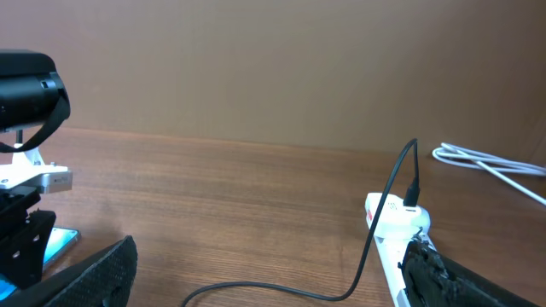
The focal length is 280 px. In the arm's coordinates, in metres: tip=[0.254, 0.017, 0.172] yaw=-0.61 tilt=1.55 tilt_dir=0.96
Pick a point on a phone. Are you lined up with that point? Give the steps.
Phone: at (65, 237)
Spot straight below the gripper: below the picture
Gap right in the picture ≈ -0.243 m
Gap up in the picture ≈ 0.183 m
Picture right, in the arm's axes = (cos(yaw), sin(yaw)) = (cos(-0.61), sin(-0.61)) = (0.820, -0.573)
Picture up, in the arm's axes = (-sin(yaw), cos(yaw)) = (0.573, 0.820)
Move = gap right * picture right + gap up * picture up = -0.243 * (0.820, -0.573) + 0.183 * (0.573, 0.820) = (-0.094, 0.289) m
New position = tip + move = (0.254, 0.017) + (-0.094, 0.289) = (0.160, 0.306) m
Length of the move = sqrt((-0.094)^2 + 0.289^2) = 0.304 m
Lined up (within 0.02 m)? 0.304 >= 0.02, so no
